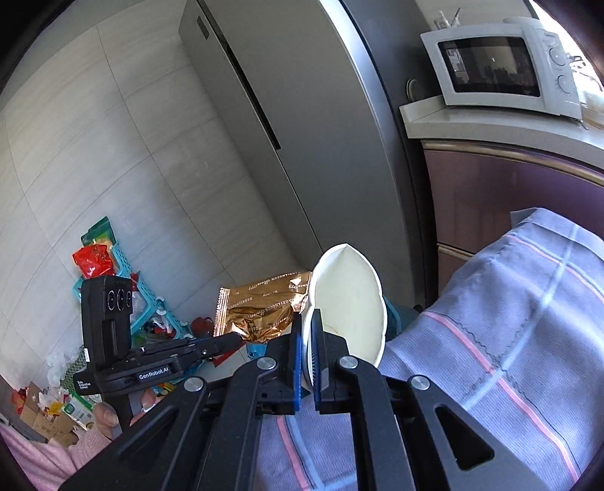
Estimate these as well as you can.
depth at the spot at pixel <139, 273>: 93.2 cm.
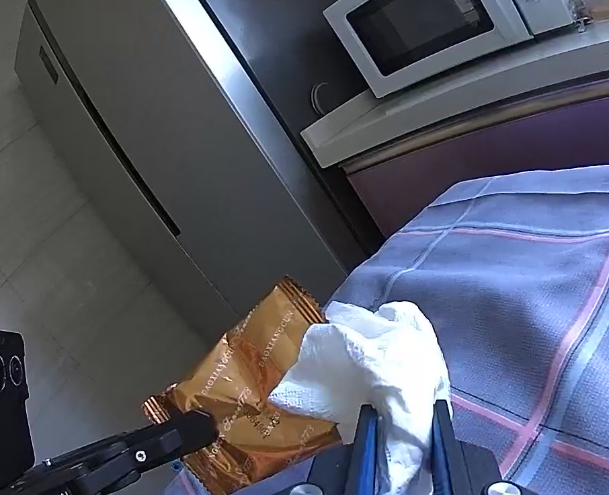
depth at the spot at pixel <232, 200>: 86.3 cm.
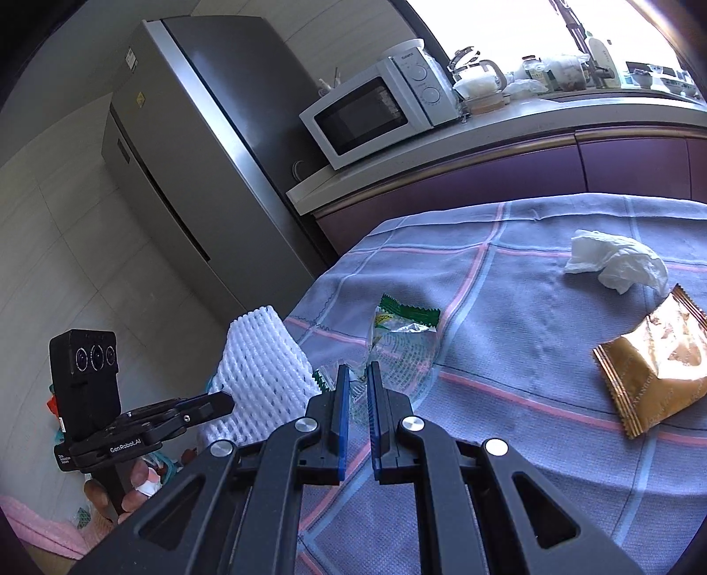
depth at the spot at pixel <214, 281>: 109.4 cm.
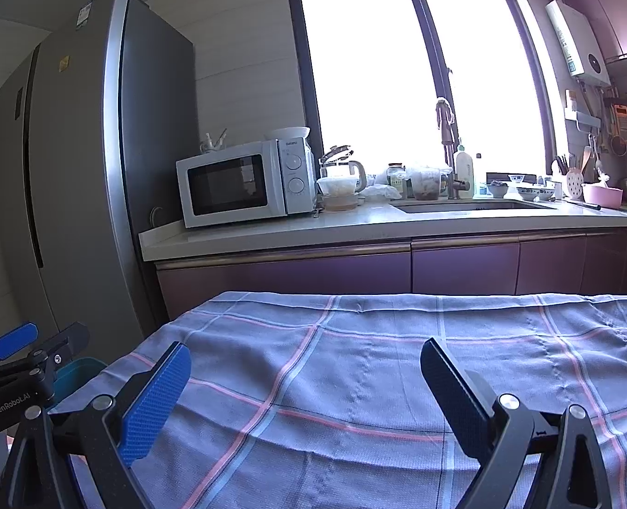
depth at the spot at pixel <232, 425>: 21.3 cm.
